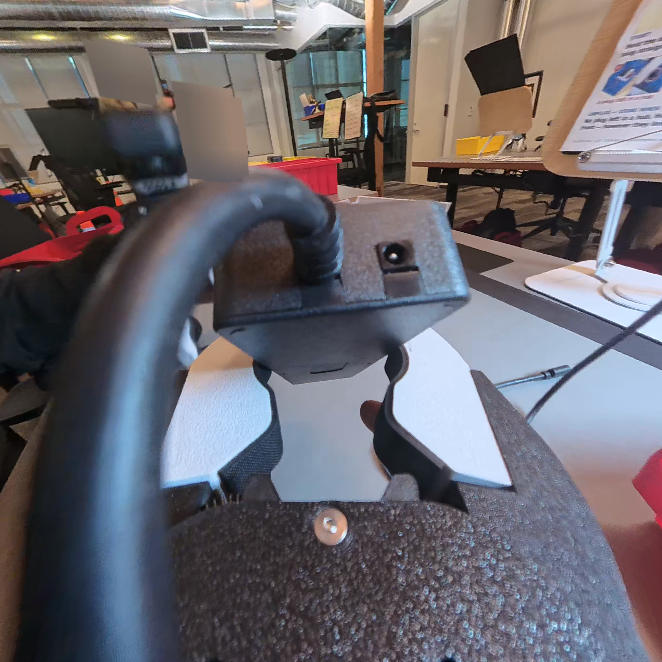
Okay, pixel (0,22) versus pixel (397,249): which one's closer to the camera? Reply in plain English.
I'd say pixel (397,249).

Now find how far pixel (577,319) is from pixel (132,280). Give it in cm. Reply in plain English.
~44.2 cm

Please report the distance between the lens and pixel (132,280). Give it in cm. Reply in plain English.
Maybe 3.1 cm.

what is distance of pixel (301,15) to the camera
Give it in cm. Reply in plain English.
Looks like 459.9 cm.

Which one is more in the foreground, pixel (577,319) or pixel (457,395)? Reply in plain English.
It's pixel (457,395).

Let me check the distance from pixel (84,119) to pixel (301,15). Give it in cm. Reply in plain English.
They're about 379.9 cm apart.

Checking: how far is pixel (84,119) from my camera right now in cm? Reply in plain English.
It's about 370.7 cm away.

